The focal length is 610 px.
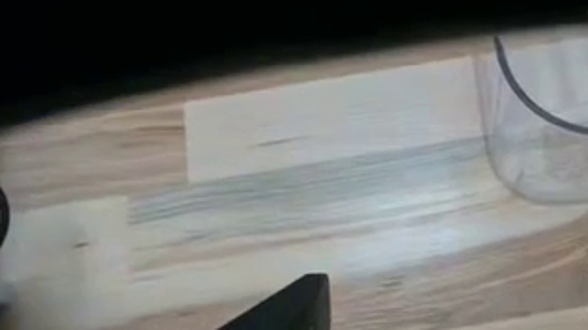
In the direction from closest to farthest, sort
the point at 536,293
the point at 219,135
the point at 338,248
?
the point at 536,293, the point at 338,248, the point at 219,135

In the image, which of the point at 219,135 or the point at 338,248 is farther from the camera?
the point at 219,135

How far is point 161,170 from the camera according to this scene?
320 millimetres

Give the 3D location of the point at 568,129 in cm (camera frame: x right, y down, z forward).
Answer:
(13.3, -1.8, 27.9)

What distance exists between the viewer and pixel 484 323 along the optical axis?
0.848 ft

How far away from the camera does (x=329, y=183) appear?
0.298 metres

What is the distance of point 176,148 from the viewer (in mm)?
322

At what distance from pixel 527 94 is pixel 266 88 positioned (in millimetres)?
134

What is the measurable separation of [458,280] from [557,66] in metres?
0.121

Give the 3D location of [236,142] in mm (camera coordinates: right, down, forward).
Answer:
(-28, -11, 316)

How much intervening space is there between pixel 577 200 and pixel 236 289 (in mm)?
166

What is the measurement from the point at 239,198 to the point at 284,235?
3.0cm

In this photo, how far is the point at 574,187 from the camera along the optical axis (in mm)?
269

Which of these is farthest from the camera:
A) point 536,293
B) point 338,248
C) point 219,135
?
point 219,135

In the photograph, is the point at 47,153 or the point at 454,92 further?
the point at 47,153

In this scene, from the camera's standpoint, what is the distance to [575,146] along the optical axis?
27.5cm

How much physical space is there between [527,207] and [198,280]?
159 millimetres

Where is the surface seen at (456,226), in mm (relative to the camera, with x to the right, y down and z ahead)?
(76, 29, 276)

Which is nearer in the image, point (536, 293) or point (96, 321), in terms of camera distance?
point (536, 293)

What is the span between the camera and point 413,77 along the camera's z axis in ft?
1.007

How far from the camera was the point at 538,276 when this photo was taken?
259 mm

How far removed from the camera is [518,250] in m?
0.266

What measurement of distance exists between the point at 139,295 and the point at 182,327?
2.7 centimetres
